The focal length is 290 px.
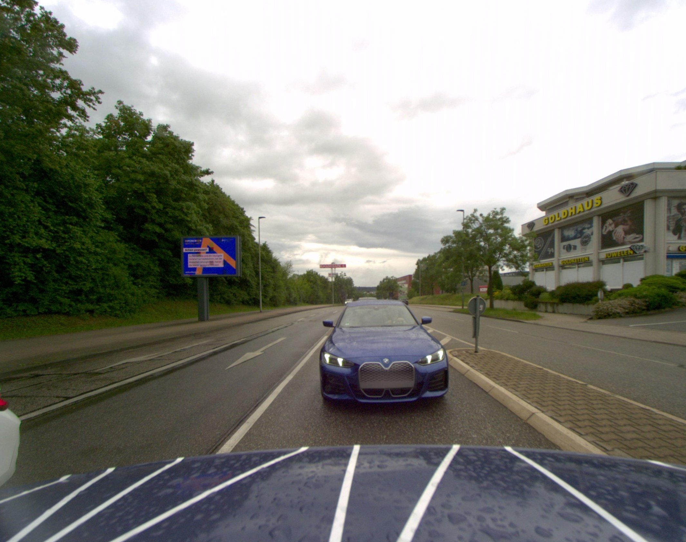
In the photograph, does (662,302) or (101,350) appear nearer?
(101,350)

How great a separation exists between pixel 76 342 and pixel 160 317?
11.2 metres

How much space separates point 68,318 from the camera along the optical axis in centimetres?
1637

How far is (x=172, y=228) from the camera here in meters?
23.2

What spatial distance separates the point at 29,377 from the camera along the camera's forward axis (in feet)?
23.7

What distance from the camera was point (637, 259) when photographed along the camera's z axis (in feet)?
81.7

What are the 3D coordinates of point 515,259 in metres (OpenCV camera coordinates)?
(15.89, -0.98, 26.31)

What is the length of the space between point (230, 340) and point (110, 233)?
1332cm

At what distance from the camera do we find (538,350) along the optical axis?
8.14 meters

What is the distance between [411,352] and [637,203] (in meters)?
30.8

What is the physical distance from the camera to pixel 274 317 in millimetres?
25552

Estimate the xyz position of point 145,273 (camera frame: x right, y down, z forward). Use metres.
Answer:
(-13.89, 0.28, 21.68)

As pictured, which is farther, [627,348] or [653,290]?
[653,290]

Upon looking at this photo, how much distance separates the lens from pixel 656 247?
71.3ft

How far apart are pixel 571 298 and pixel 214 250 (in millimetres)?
27197

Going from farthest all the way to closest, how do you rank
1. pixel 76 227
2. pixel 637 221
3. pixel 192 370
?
pixel 637 221 → pixel 76 227 → pixel 192 370

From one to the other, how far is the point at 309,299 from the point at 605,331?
66652 millimetres

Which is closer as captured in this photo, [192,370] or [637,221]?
[192,370]

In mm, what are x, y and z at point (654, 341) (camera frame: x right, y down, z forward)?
(11010, 2477, 9630)

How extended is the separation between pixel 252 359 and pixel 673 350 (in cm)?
1252

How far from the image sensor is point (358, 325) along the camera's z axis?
20.1 ft

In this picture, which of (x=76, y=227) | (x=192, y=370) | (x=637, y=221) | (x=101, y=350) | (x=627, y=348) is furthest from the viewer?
(x=637, y=221)

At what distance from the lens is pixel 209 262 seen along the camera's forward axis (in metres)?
20.3
